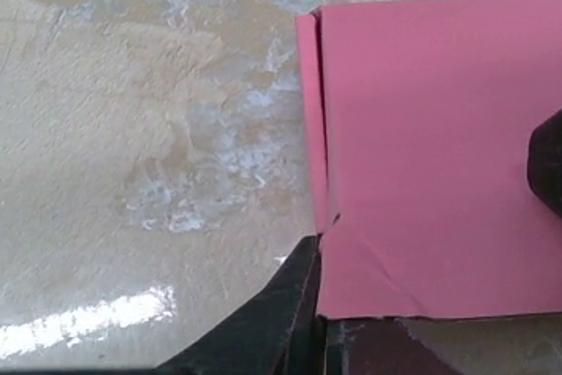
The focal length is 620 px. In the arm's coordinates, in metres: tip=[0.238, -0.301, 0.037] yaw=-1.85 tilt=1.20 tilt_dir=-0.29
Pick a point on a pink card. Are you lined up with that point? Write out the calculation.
Pink card: at (429, 94)
Where the gripper would land if it went straight down: (331, 279)
Offset right in the picture ≈ 0.024 m
Offset up in the picture ≈ 0.039 m
Picture right, in the arm's axes = (cos(yaw), sin(yaw)) = (cos(-1.85), sin(-1.85)) = (-0.276, -0.961)
Picture up, in the arm's axes = (-sin(yaw), cos(yaw)) = (0.961, -0.276)
Move = offset right × picture right + offset up × picture up = 0.024 × (-0.276, -0.961) + 0.039 × (0.961, -0.276) = (0.031, -0.034) m
Goal = tip + move = (0.238, -0.301) + (0.031, -0.034) = (0.269, -0.335) m
Distance to move = √(0.031² + (-0.034)²) = 0.046 m
Lined up (within 0.02 m)? 0.046 ≥ 0.02, so no
